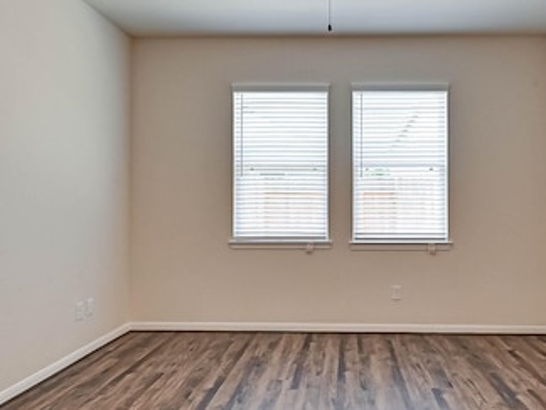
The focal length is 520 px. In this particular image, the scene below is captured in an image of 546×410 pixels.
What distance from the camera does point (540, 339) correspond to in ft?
13.9

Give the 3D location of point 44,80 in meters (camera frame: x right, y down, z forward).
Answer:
(-1.49, -0.83, 3.65)

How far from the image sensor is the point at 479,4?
377cm

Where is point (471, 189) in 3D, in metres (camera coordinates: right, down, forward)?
(1.80, -0.14, 4.50)

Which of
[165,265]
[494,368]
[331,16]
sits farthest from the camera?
[165,265]

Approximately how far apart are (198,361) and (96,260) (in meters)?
1.20

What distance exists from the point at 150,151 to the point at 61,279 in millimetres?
1533

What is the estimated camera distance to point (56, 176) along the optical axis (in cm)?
379

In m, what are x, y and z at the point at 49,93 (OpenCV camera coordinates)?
(-1.48, -0.76, 3.71)

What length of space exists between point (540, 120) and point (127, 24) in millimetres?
3731

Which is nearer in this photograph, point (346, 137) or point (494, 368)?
point (494, 368)

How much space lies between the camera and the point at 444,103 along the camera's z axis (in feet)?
14.9

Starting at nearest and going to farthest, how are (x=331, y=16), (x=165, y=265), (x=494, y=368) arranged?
(x=494, y=368)
(x=331, y=16)
(x=165, y=265)

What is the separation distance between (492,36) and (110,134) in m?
3.47

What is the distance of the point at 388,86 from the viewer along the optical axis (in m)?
4.61

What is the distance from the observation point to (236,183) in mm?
4846

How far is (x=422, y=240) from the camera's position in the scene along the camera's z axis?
4.57 meters

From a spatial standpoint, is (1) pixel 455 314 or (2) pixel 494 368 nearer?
(2) pixel 494 368

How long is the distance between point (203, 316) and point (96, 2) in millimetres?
2762

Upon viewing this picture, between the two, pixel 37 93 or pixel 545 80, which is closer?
pixel 37 93

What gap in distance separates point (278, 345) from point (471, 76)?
2912mm

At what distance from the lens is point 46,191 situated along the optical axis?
3669 mm

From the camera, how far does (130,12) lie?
4.31m
